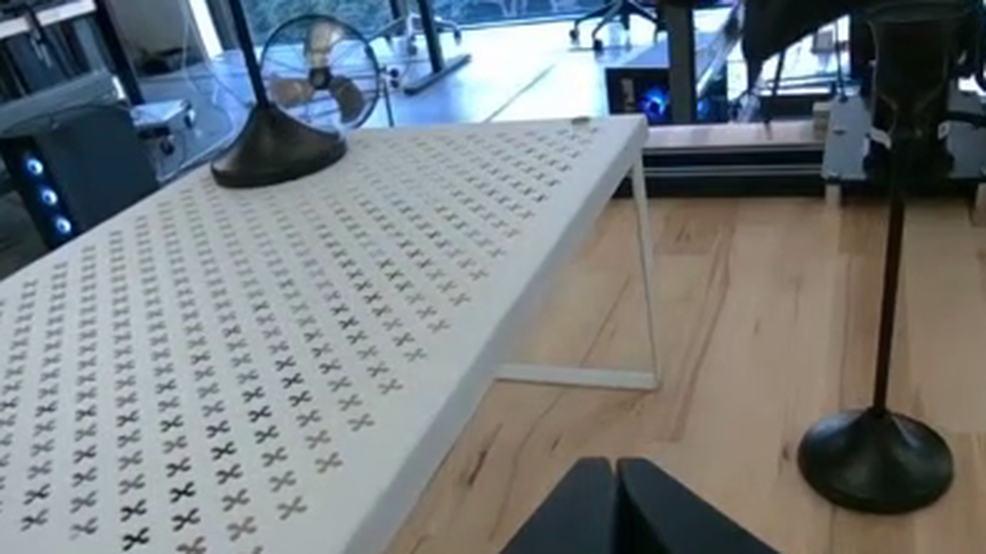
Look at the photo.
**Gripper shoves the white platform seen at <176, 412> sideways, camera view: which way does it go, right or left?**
Left.

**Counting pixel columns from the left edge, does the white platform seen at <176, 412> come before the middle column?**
Yes.

